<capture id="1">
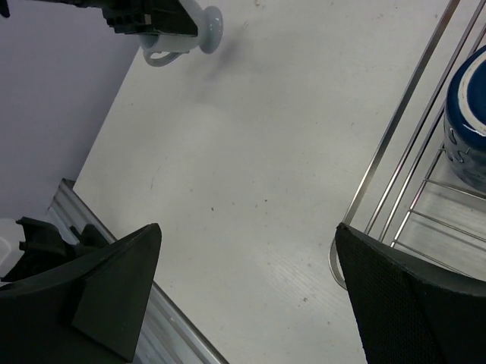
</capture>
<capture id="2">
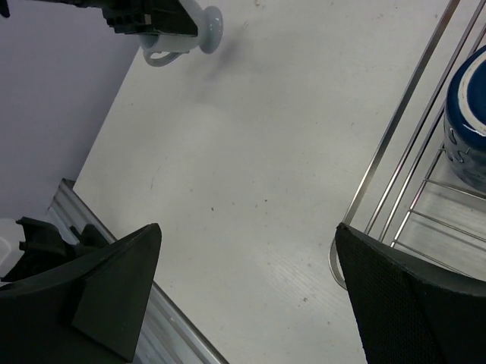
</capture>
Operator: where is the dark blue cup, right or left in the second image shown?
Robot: right
